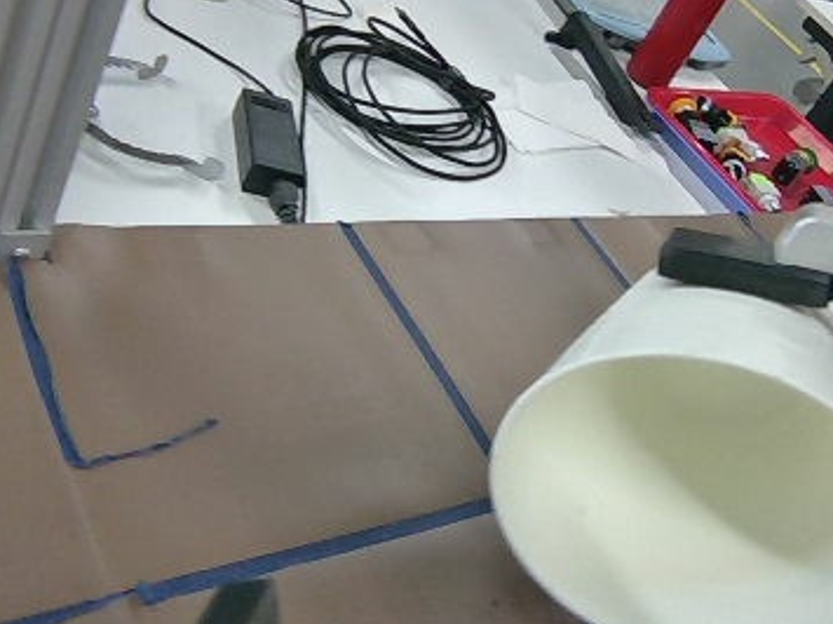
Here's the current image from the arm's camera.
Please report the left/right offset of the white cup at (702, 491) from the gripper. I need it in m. Right: 0.033 m
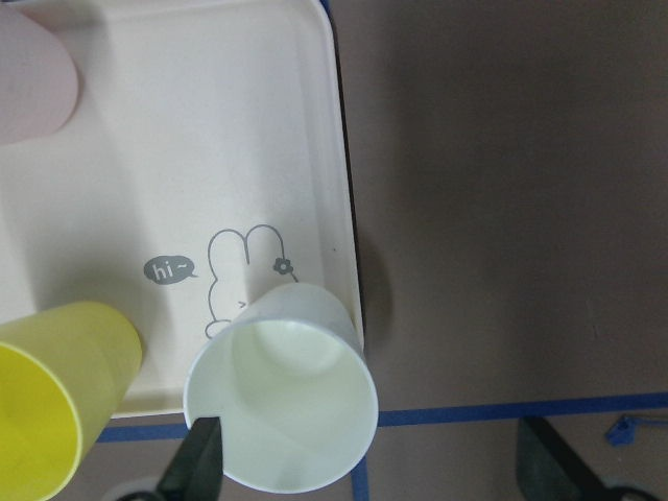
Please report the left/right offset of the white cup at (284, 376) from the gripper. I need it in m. Left: 0.043 m
